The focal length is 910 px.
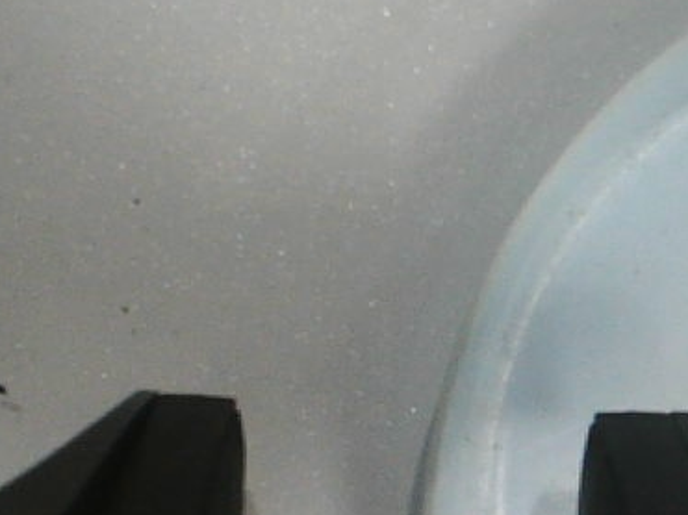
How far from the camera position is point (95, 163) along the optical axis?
0.486 feet

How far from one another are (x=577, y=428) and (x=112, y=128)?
0.089m

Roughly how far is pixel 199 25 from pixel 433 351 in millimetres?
65

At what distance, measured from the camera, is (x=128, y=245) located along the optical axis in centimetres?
14.8

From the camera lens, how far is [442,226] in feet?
0.488

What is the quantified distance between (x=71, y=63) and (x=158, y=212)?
0.027 m

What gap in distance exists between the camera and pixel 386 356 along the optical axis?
0.488ft

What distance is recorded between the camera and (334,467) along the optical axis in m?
0.149

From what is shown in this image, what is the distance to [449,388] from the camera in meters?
0.143

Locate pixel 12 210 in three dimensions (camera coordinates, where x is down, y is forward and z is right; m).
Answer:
(-0.007, 0.148, -0.051)

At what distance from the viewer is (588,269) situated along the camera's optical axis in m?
0.147

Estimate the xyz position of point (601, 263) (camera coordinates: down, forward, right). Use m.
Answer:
(0.001, 0.148, 0.043)

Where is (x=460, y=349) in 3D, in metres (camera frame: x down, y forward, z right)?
(0.015, 0.144, 0.019)

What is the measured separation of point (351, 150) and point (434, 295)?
2.7cm

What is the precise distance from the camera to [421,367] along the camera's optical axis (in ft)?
0.488

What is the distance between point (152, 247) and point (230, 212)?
0.013 meters

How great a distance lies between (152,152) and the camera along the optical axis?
0.487ft

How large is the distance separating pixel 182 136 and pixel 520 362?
6.5 cm
